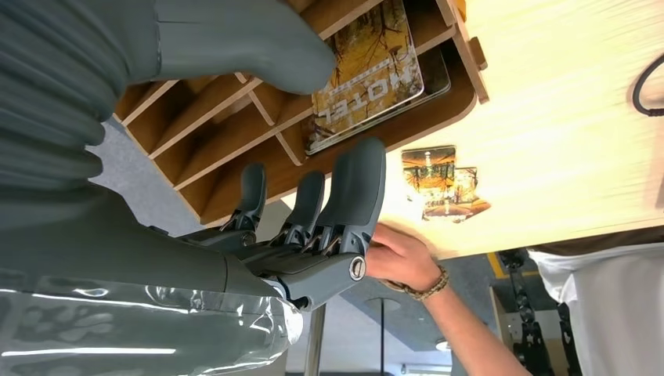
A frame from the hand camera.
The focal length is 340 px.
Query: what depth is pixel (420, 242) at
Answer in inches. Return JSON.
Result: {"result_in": 17.6}
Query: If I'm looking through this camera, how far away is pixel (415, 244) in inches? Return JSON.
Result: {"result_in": 17.3}
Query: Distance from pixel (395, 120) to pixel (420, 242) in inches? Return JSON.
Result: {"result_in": 12.6}
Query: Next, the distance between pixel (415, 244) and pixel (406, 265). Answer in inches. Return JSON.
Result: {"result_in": 1.1}
